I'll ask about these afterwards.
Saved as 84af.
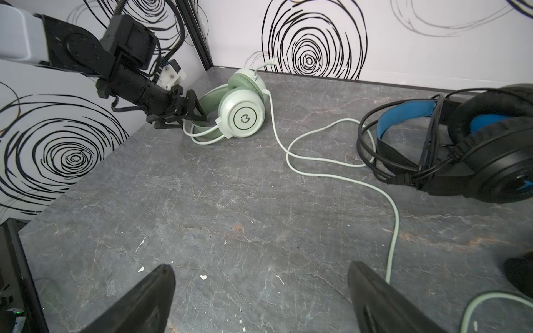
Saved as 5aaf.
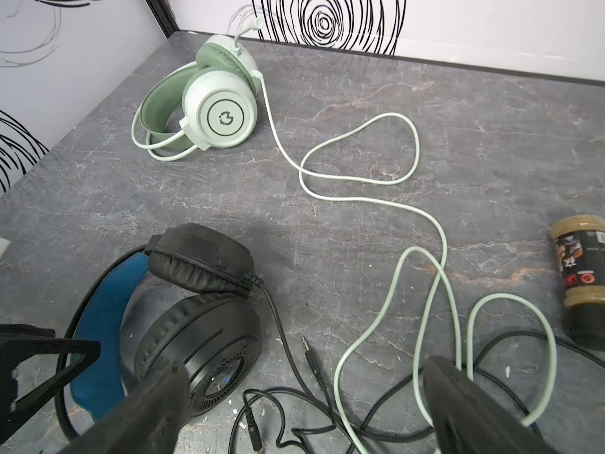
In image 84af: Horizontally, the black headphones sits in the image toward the right.
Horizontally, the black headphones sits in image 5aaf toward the left.
